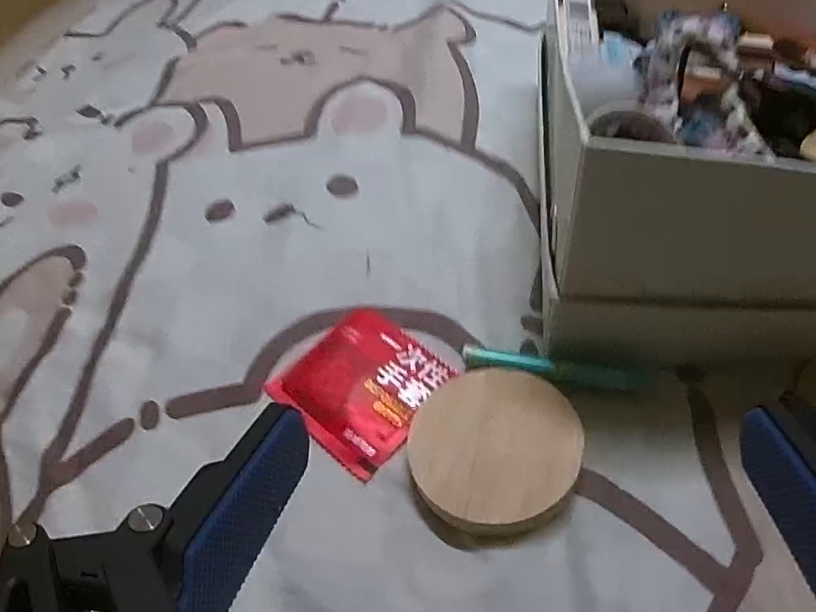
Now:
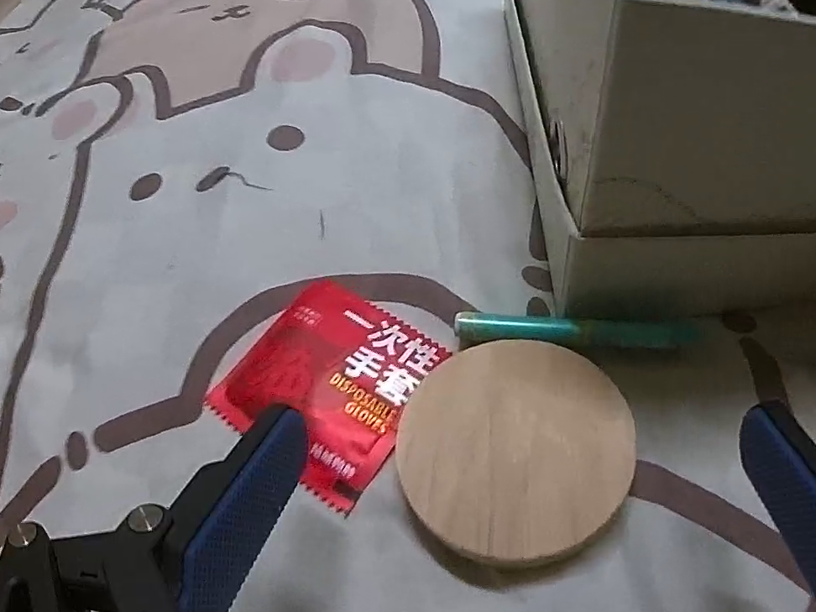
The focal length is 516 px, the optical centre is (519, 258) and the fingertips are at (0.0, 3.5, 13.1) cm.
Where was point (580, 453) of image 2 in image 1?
[541, 457]
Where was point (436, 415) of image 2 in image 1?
[440, 417]
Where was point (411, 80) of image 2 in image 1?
[451, 145]
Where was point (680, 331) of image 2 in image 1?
[635, 377]
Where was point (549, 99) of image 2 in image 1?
[553, 186]
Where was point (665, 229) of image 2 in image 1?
[633, 299]
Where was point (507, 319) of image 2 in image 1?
[503, 353]
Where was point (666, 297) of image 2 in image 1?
[633, 349]
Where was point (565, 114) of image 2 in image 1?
[558, 205]
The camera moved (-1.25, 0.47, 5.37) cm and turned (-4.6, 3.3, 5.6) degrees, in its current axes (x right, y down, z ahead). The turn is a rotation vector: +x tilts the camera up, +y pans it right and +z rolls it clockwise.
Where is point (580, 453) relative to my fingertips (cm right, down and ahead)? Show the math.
Same point in image 1: (541, 457)
Lens distortion: small
With the camera's turn undone = (541, 457) rotated by (4.6, -3.3, -5.6) degrees = (528, 409)
Parallax in x = 528 - 580 = -52 px
Pixels from centre = 528 - 519 = 9 px
Depth = (focal length × move right - pixels from centre × move ahead) / parallax = (516 × (-1.25) - 9 × 5.37) / (-52) = (-645 - 48.33) / (-52) = -693.33 / (-52) = 13.3 cm
Right of the camera ≈ 1.7 cm
Down from the camera ≈ 5.3 cm
Offset = (right, down, depth) - fingertips = (1.7, 5.3, 13.3) - (0.0, 3.5, 13.1) = (1.7, 1.8, 0.2) cm
Between the fingers? no
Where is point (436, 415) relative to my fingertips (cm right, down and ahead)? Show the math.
Same point in image 1: (440, 417)
Lens distortion: too large to triangulate
Depth ≈ 13.8 cm
Right of the camera ≈ -2.3 cm
Down from the camera ≈ 4.4 cm
Offset = (right, down, depth) - fingertips = (-2.3, 4.4, 13.8) - (0.0, 3.5, 13.1) = (-2.3, 0.9, 0.7) cm
Between the fingers? maybe
